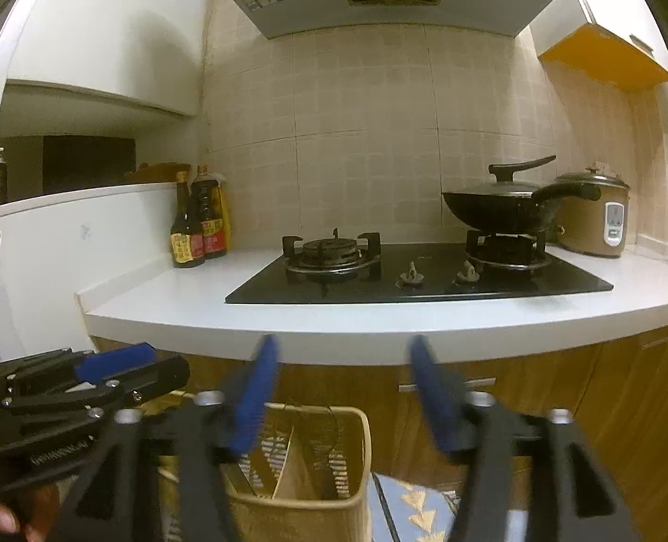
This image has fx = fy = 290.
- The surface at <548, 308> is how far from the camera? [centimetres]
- roughly 33.7 centimetres
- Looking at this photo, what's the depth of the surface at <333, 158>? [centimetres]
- roughly 85.5 centimetres
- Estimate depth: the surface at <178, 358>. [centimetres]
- roughly 13.5 centimetres
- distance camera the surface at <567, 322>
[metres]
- roughly 0.299 metres
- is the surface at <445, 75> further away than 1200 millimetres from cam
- no
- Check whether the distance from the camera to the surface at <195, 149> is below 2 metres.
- yes
